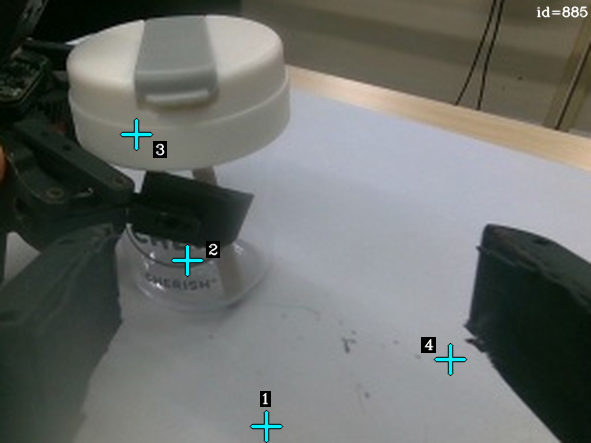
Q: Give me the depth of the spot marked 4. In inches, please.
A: 8.2 inches
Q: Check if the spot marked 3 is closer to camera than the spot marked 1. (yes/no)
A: yes
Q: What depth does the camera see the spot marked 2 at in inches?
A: 7.7 inches
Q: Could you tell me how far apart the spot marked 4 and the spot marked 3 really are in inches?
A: 6.2 inches
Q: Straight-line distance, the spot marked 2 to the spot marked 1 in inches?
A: 2.8 inches
